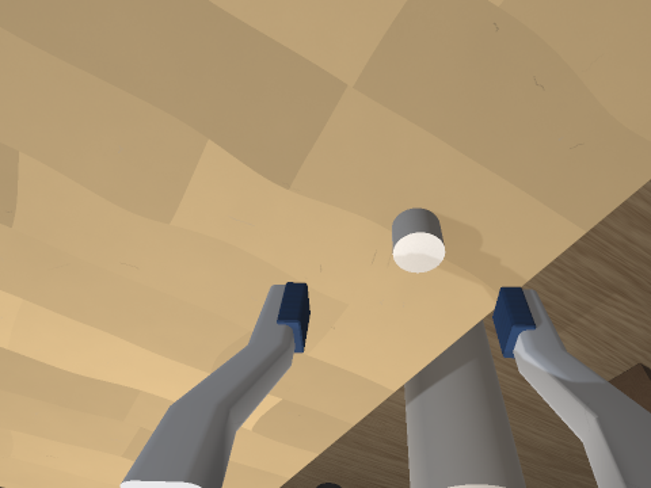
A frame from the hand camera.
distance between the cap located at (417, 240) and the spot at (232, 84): 3.6 in
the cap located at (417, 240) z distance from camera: 6.7 in
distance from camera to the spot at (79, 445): 13.3 in
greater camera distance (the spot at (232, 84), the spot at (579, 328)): The spot at (579, 328)
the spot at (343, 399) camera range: 10.9 in
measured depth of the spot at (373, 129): 6.4 in
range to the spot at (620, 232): 36.8 in
